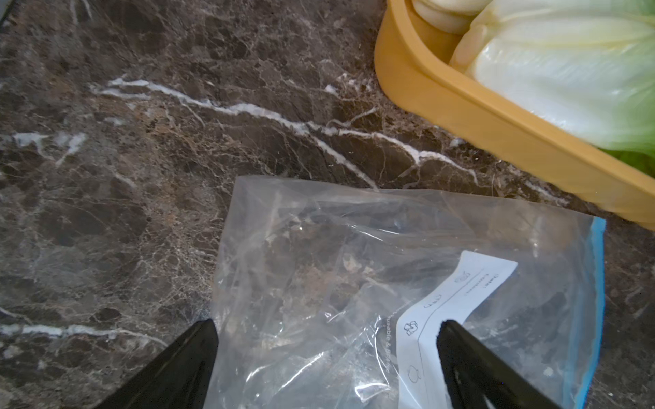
shift to point the gripper at the yellow tray at pixel 431,90 (inches):
right 2.6; up 3.3
Euclidean distance to the bag at pixel 346,269 from fingertips (inches):
3.6
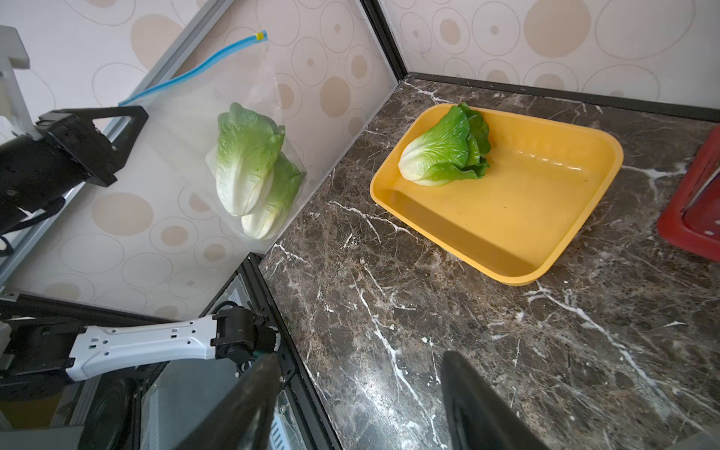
Euclidean distance to the yellow tray at pixel 506,221 from fingertips (inches):
16.7
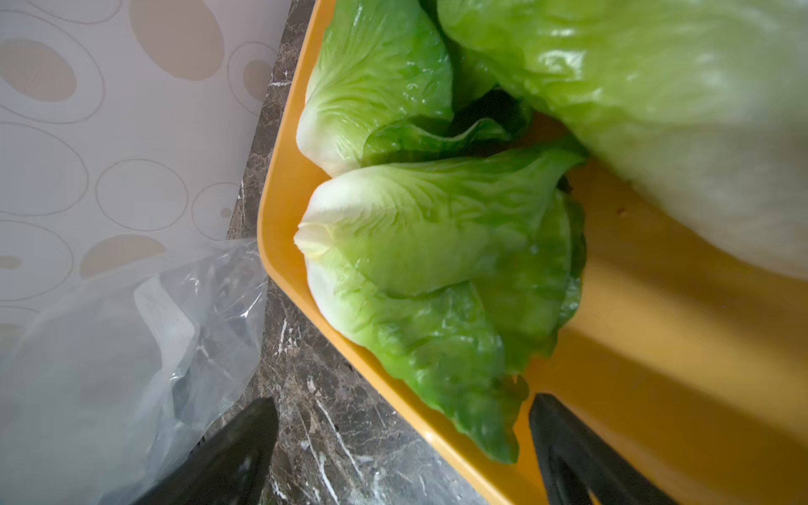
Euclidean distance to the yellow tray at pixel 677,367 from fingertips (inches):
5.1
